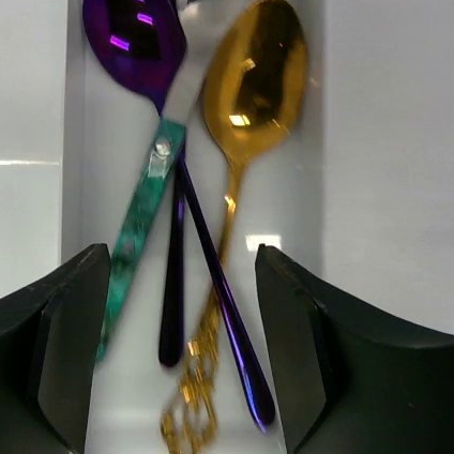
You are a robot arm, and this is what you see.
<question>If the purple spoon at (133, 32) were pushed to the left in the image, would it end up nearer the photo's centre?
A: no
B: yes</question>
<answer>A</answer>
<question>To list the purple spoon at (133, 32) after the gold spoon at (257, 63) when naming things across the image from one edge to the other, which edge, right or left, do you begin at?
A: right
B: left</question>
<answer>A</answer>
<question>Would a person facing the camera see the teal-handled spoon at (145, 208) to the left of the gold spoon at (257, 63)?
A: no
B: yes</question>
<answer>A</answer>
